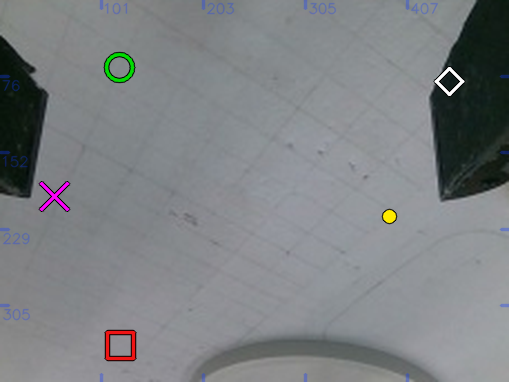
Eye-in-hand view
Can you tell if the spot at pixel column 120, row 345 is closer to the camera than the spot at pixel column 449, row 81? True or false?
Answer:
False
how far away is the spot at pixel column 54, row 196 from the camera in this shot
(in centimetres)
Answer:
26.4
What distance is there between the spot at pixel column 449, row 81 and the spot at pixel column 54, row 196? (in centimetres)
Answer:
22.8
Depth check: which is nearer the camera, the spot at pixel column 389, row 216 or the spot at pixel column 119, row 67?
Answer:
spot at pixel column 119, row 67
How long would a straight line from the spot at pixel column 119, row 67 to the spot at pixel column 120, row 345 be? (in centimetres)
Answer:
22.7
